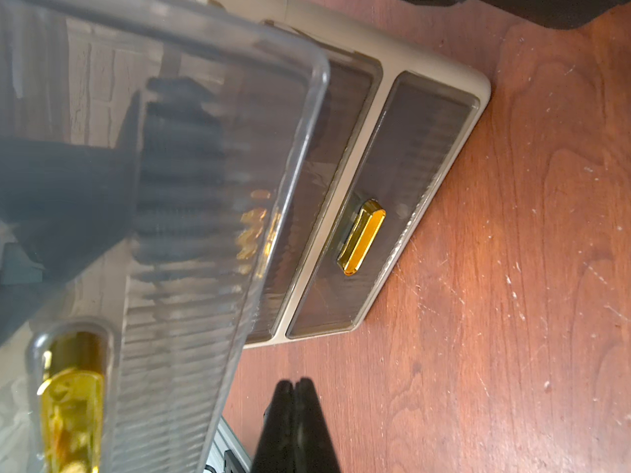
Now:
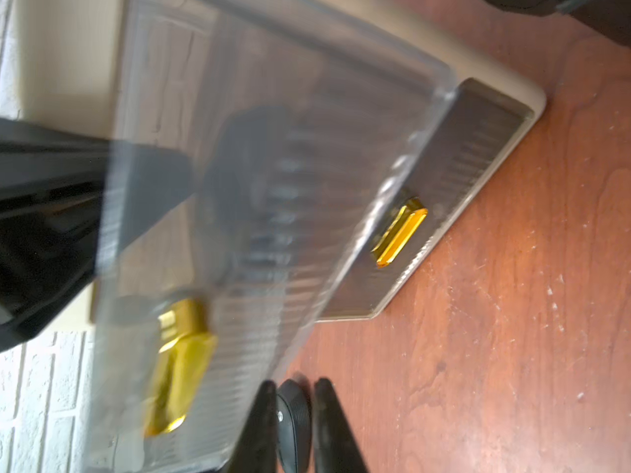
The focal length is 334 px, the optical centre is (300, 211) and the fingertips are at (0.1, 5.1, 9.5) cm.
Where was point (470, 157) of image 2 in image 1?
[427, 153]
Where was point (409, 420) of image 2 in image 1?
[392, 427]
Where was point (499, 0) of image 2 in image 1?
out of view
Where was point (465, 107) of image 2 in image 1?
[408, 101]
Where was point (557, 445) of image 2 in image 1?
[531, 438]
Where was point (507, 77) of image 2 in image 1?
[447, 68]
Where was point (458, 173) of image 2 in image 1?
[417, 170]
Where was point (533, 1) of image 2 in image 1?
out of view
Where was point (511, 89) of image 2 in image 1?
[453, 80]
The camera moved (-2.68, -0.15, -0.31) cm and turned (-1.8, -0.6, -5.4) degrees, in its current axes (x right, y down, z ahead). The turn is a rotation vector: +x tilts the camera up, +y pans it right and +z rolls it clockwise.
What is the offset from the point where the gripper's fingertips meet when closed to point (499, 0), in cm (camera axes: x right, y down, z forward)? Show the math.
In image 1: out of view, so can't triangulate
Depth by eye ≈ 12.1 cm
Right of the camera ≈ 7.3 cm
Down from the camera ≈ -7.1 cm
Offset = (right, down, depth) − fingertips = (7.3, -7.1, 12.1) − (0.1, 5.1, 9.5) = (7.2, -12.2, 2.6) cm
Between the fingers? no
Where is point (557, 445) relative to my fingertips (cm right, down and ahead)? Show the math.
In image 1: (531, 438)
Lens distortion: small
Without the rotation = (531, 438) rotated by (1.8, 0.6, 5.4) degrees = (510, 445)
Parallax in x = 510 − 557 = -47 px
Pixels from centre = 510 − 300 = 210 px
Depth = (focal length × move right − pixels from centre × move ahead) / parallax = (334 × (-2.68) − 210 × (-0.31)) / (-47) = (-895.12 − (-65.1)) / (-47) = -830.02 / (-47) = 17.7 cm
Right of the camera ≈ 13.7 cm
Down from the camera ≈ 11.6 cm
Offset = (right, down, depth) − fingertips = (13.7, 11.6, 17.7) − (0.1, 5.1, 9.5) = (13.6, 6.5, 8.2) cm
Between the fingers? no
